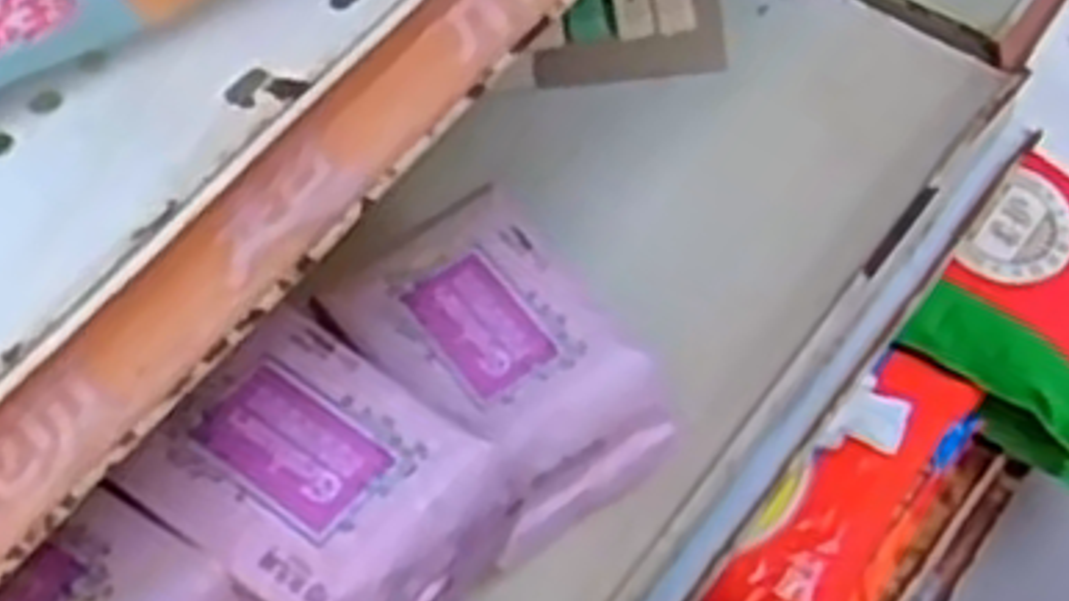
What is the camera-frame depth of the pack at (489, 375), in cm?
59.4
